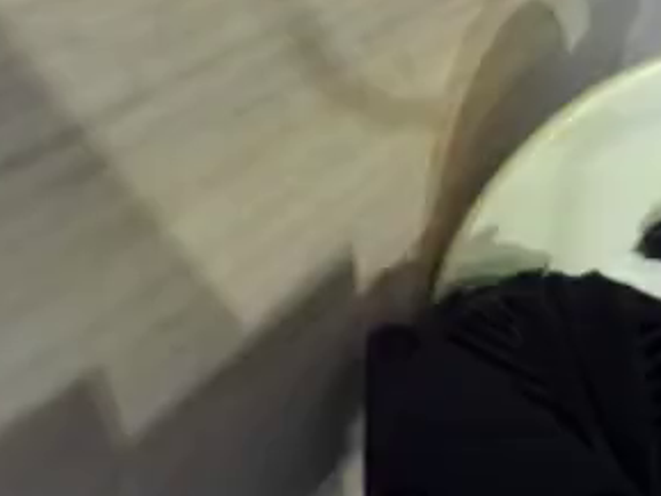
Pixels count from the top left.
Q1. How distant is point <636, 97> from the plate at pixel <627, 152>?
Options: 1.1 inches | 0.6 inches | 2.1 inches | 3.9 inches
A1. 0.6 inches

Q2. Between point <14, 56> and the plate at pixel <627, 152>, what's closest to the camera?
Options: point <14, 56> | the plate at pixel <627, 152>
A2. point <14, 56>

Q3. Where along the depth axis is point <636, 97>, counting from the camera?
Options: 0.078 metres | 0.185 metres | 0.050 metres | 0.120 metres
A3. 0.185 metres

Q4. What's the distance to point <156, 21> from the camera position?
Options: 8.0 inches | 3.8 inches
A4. 3.8 inches

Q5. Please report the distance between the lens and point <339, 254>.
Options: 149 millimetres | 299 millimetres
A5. 149 millimetres

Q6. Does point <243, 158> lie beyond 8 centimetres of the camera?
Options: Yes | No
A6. Yes

